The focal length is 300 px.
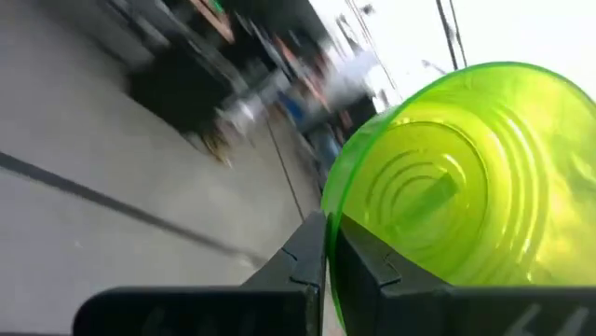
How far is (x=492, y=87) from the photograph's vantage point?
116mm

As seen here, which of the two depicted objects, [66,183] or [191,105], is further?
[191,105]

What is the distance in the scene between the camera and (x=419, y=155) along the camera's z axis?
135 millimetres

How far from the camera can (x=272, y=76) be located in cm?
346.2

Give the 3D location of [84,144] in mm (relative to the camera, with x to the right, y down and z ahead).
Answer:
(-1228, -151, 1693)

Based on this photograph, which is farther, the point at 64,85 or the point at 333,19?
the point at 333,19

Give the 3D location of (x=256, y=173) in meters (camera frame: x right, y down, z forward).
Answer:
(-0.518, 0.026, 3.550)

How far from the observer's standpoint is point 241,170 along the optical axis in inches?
128.49

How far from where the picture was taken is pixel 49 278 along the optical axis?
1.102 metres

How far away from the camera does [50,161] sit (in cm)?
144.8

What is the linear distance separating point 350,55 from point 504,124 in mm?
3667

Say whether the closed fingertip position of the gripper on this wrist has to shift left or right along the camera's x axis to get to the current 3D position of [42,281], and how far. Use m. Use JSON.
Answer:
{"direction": "left", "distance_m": 0.942}

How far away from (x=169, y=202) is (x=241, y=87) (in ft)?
5.773

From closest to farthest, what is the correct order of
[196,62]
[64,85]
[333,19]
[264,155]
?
[64,85]
[196,62]
[333,19]
[264,155]

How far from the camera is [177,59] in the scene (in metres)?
2.441

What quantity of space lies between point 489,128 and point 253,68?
3.474m

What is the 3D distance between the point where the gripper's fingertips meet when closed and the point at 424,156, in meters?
0.058

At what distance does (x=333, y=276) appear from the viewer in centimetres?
9.3

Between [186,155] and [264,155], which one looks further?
[264,155]

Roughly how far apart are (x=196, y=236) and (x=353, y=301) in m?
2.107

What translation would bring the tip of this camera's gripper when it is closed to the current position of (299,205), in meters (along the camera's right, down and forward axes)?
(-0.027, 0.426, 3.758)

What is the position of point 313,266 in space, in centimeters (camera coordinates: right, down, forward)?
(0.3, 2.1, 6.5)

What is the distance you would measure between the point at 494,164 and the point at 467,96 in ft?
0.119

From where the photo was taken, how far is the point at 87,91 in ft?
6.545

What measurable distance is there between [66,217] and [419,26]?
314.3cm

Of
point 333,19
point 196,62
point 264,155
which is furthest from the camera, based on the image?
point 264,155

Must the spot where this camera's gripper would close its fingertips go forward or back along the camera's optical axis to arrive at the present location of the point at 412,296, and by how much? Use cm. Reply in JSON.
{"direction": "back", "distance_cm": 6.5}
